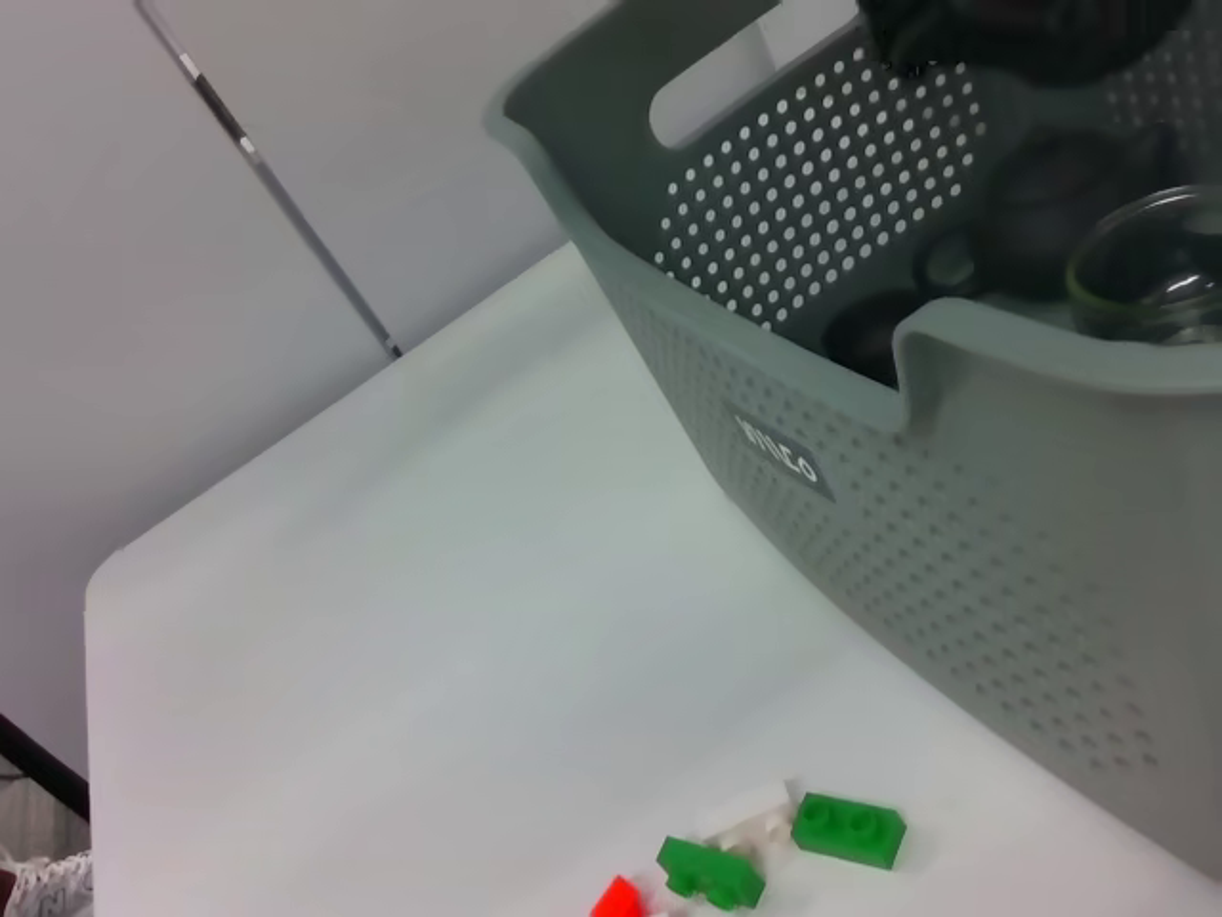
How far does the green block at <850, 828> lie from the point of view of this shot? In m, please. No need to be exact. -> 0.35m
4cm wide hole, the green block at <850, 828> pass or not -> yep
